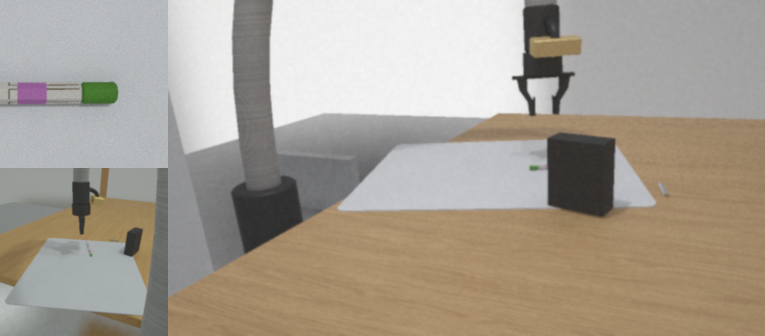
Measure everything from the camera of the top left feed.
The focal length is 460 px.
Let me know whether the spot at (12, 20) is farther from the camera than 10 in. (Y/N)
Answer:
N.
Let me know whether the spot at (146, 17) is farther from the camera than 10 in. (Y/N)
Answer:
N.
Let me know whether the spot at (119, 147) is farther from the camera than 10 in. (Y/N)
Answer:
N.
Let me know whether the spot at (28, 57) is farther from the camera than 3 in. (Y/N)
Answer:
Y.
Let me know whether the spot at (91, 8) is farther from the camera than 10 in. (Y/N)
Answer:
N.
